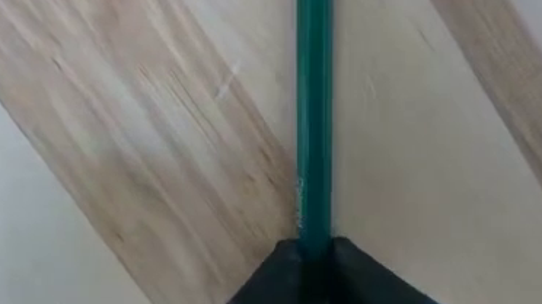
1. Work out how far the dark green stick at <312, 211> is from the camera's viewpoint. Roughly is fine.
9 centimeters.
